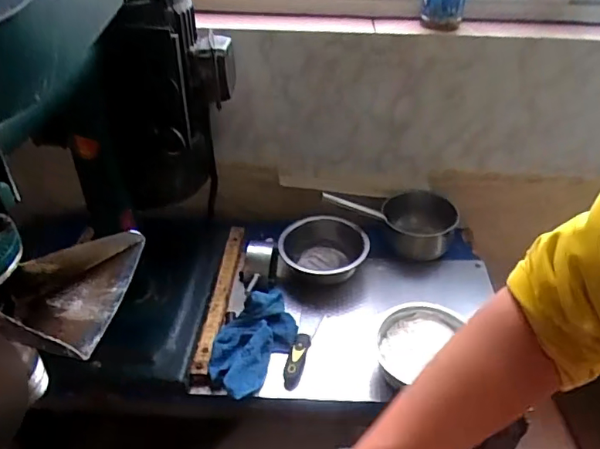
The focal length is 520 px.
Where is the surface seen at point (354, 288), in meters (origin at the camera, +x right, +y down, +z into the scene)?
(0.116, 0.136, 1.084)

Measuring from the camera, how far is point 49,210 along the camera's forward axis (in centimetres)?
143.9

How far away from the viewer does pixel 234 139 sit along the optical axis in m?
1.206

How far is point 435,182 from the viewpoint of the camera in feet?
3.954

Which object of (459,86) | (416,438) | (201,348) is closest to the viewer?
(416,438)

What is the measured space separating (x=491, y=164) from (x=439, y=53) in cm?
29.3

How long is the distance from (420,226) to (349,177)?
0.229 meters

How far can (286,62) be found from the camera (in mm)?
1013

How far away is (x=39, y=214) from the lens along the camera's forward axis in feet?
4.748

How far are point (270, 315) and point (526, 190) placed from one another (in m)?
0.715

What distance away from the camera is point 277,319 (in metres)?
0.943

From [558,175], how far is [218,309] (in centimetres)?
85.0

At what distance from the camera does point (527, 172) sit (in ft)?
3.938

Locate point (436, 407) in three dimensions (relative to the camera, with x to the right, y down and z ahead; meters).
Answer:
(0.090, 0.120, 0.336)

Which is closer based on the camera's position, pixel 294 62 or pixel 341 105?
pixel 294 62

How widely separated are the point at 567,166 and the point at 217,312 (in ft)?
2.834

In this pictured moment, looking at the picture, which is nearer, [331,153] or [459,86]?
[459,86]

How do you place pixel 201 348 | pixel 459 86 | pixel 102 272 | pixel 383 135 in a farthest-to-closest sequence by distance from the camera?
pixel 383 135
pixel 459 86
pixel 201 348
pixel 102 272

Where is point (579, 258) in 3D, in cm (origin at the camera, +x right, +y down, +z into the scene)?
(15.7, 1.9, 28.6)

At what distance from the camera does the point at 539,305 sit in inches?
12.58

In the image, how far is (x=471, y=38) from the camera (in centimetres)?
103.5

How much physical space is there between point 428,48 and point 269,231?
0.516 metres
